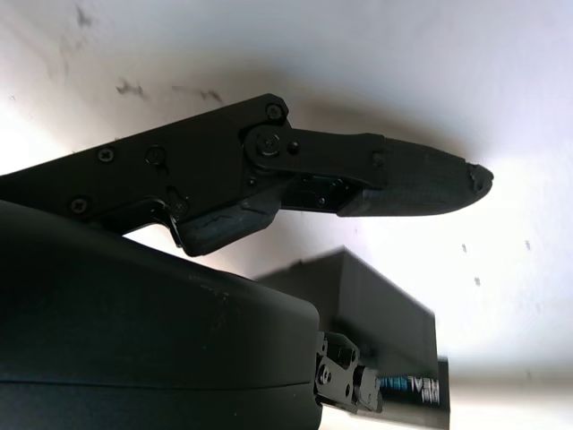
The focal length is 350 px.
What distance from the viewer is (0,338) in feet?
0.146
